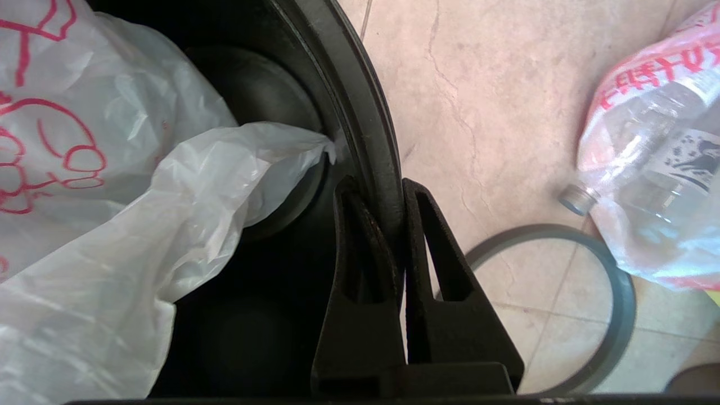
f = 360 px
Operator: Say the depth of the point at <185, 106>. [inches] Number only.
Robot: 7.8
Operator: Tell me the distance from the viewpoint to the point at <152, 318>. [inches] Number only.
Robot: 6.5
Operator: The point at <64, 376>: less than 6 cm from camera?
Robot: no
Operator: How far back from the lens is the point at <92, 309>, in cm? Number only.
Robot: 14.4
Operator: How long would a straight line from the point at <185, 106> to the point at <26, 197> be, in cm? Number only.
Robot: 8.2
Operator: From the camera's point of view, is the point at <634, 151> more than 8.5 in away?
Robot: yes
